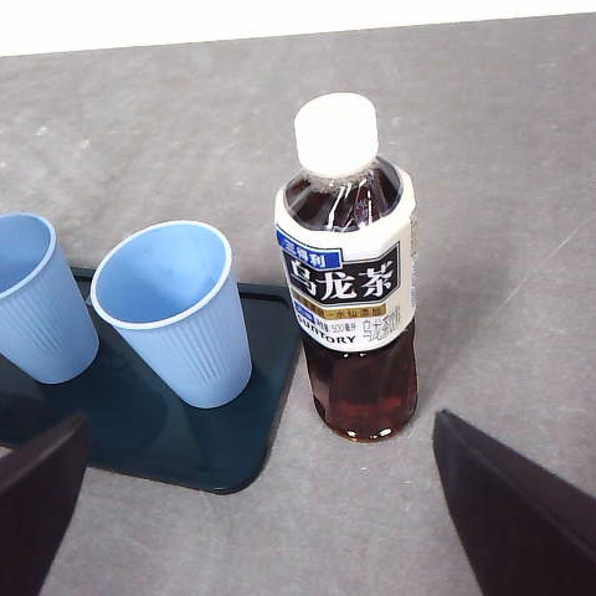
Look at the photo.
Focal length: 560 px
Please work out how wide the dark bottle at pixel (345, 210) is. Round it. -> 5 cm
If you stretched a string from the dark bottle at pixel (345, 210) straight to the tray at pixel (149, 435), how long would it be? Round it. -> 22 cm
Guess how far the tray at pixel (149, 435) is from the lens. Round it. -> 37 cm
